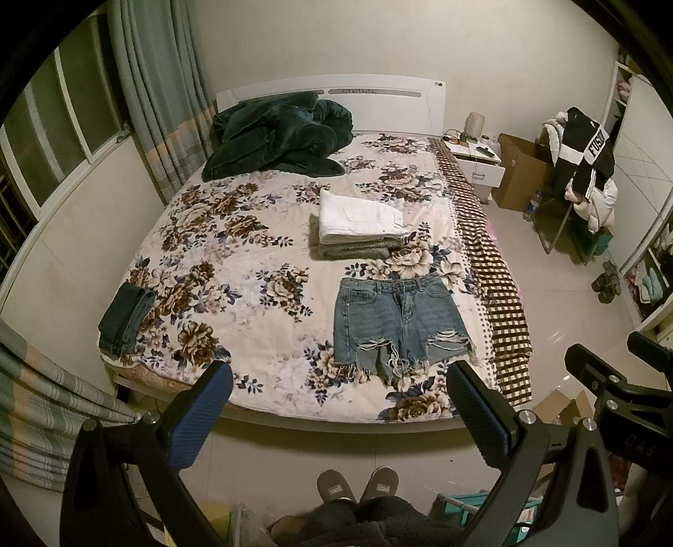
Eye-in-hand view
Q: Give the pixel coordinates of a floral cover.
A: (236, 261)
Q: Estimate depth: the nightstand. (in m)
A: It's 1.61 meters away.
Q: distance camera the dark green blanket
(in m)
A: It's roughly 1.29 meters from the lens.
